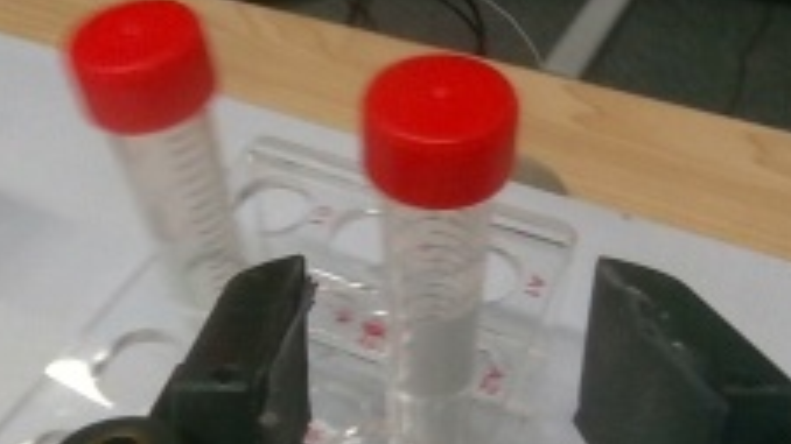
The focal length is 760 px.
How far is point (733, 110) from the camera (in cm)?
125.9
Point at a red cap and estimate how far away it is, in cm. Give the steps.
Location: (439, 96)
Opposite edges: (441, 57), (441, 208)
Apparent size = 208 - 57 = 151 px
Real size ≈ 2.0 cm
Distance from the camera = focal length · real size / apparent size = 760 · 2.0 / 151 = 10.1 cm
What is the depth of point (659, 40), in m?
1.41
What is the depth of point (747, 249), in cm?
24.7
